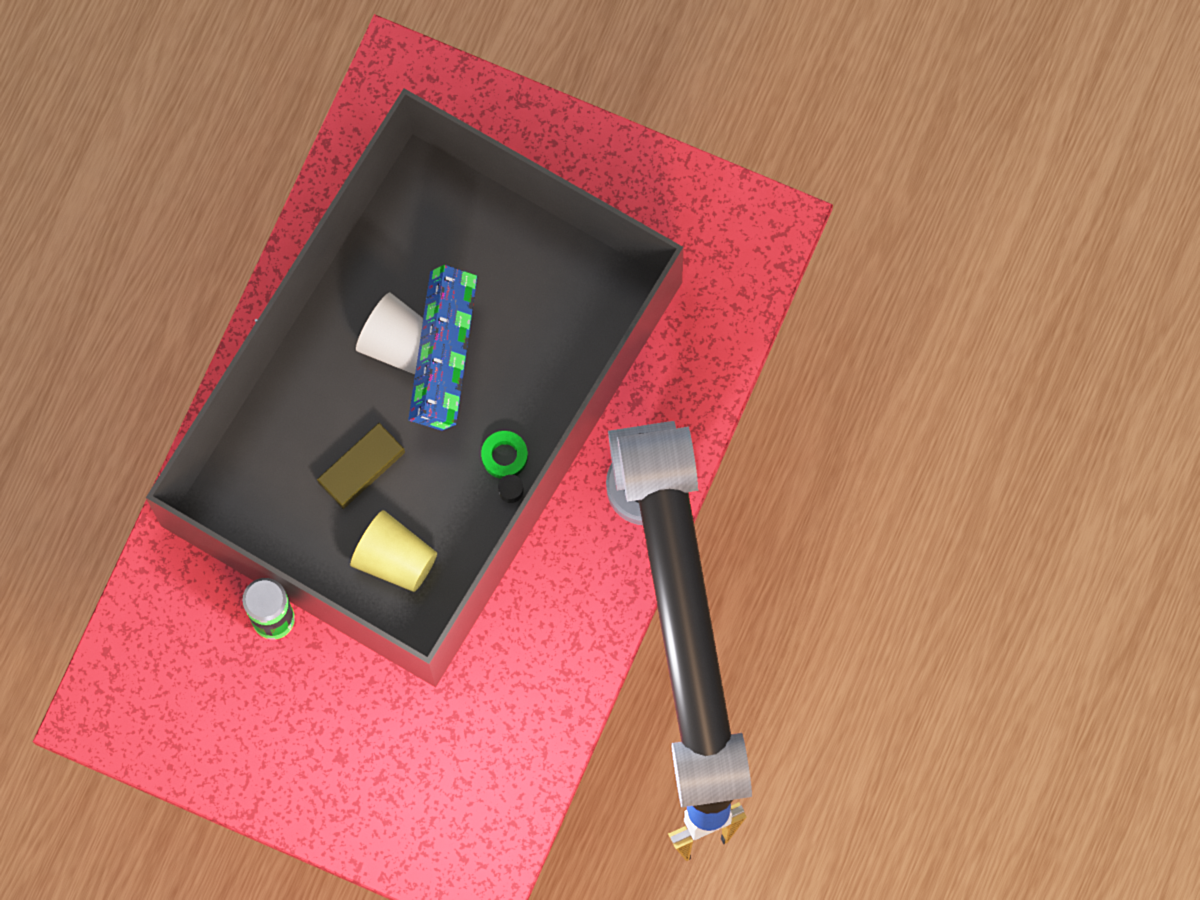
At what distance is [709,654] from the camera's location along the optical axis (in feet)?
15.78

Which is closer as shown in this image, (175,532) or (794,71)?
(175,532)

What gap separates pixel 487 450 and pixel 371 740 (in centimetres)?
38.8

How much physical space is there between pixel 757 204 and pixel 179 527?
83.9cm

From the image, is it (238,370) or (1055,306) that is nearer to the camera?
(238,370)

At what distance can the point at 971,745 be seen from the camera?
19.270 feet

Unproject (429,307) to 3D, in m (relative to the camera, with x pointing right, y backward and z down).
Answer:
(-0.211, -5.279, -0.176)

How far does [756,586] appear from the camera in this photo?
19.441 feet

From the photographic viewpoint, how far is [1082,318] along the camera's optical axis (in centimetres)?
600.6

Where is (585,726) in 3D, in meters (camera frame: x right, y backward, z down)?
(-0.018, -5.257, 0.340)

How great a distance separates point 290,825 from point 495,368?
62.7 centimetres

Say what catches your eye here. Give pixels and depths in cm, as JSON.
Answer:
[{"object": "cylinder", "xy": [510, 488], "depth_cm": 529.5}, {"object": "cup", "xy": [393, 553], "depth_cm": 522.9}]

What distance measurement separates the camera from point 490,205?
5.40m

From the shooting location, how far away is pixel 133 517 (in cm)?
595.5

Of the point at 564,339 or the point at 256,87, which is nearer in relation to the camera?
the point at 564,339

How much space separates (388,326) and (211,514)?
1.061 ft

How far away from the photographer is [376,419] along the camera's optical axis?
5342 millimetres

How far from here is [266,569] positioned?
5138mm
